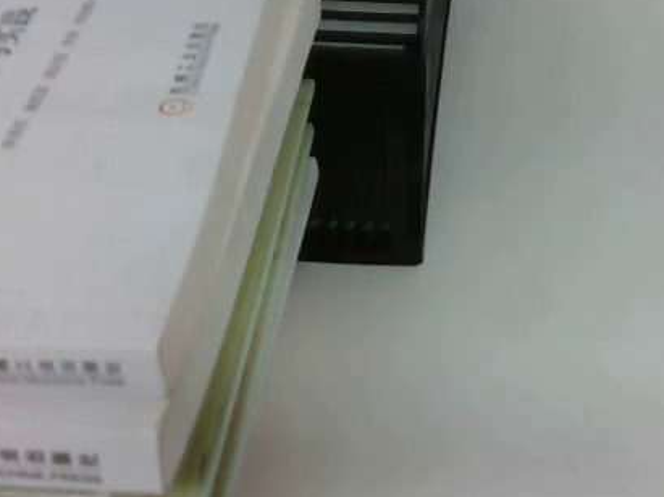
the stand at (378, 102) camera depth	33.1 centimetres
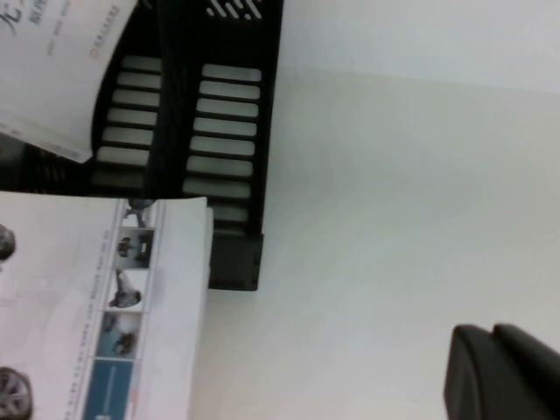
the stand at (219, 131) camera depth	52.0 centimetres
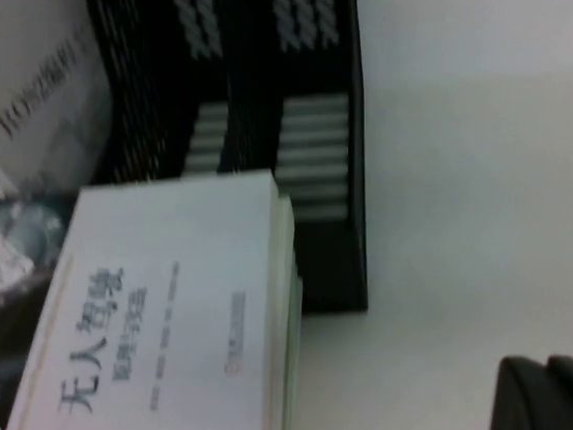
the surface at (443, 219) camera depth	46.4 centimetres
